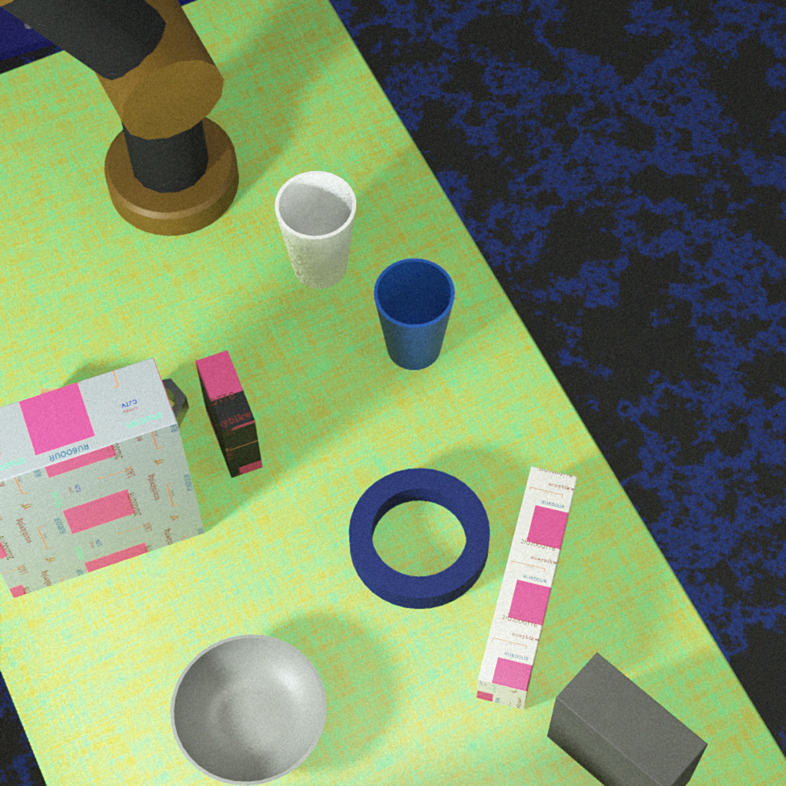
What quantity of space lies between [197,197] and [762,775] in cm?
67.5

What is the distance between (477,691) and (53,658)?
333 mm

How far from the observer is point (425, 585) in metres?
1.404

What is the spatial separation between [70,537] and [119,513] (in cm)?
4.3

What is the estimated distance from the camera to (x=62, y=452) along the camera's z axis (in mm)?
1266

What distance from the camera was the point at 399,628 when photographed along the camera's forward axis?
4.636 feet

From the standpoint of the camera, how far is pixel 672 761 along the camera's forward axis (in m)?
1.264

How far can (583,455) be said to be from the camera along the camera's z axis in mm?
1482

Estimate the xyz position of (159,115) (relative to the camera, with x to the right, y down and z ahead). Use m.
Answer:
(-0.187, -0.223, 1.441)

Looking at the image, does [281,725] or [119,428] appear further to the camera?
[281,725]

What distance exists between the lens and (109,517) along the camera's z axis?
1.366 m

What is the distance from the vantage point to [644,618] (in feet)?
4.644

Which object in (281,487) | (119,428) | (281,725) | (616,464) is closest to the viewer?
(119,428)

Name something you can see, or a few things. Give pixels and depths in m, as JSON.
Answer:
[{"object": "cup", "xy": [414, 304], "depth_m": 1.515}]

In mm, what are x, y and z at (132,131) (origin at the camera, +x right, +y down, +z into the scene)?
(-209, -210, 1442)

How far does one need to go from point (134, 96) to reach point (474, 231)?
126.1 centimetres

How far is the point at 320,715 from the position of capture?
135.3 centimetres

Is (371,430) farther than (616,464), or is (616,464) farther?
(616,464)
